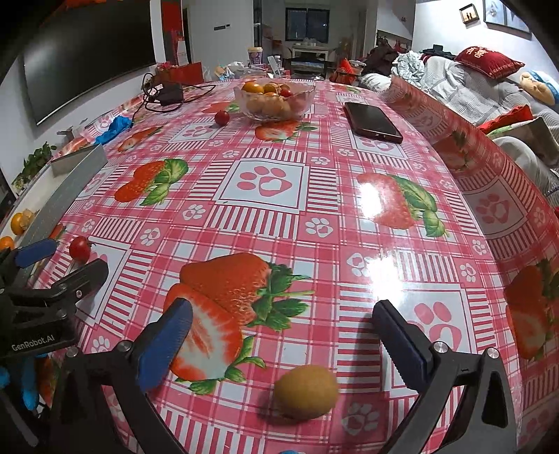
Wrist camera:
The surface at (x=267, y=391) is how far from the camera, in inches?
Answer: 3.3 in
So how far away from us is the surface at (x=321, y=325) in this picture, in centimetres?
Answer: 10.8 cm
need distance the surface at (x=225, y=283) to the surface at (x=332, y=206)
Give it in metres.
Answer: 0.100 m
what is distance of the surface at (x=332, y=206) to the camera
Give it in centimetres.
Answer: 16.6 cm
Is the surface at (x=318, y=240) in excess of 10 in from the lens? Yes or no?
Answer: no
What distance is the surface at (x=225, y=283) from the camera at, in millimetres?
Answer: 123 mm
